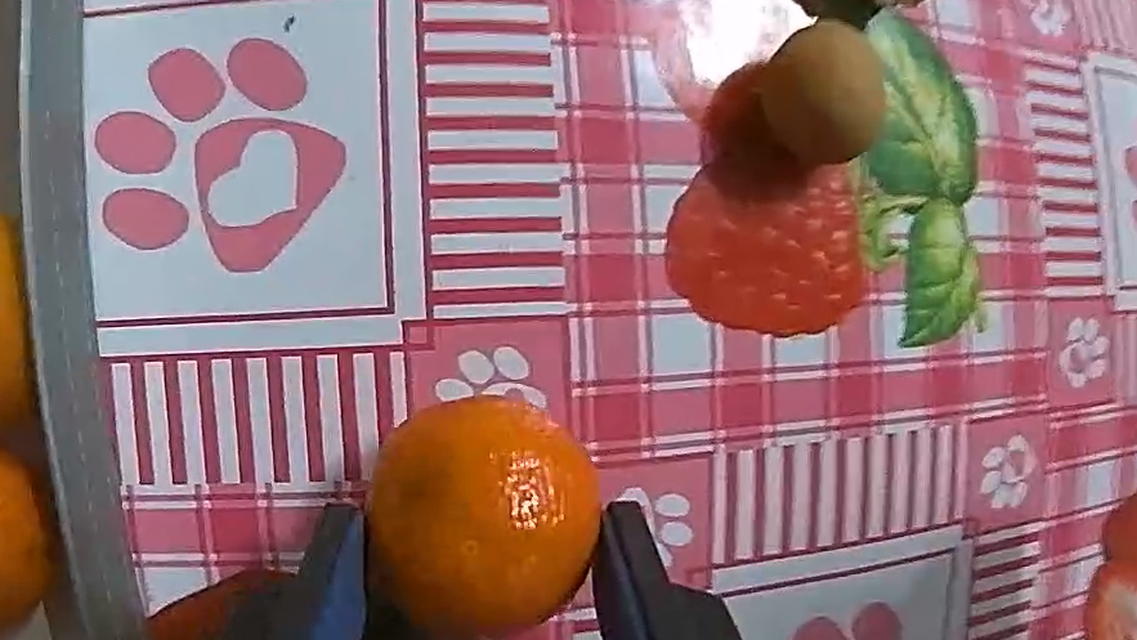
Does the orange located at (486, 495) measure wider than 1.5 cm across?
yes
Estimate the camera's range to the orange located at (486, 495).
Around 111 mm.
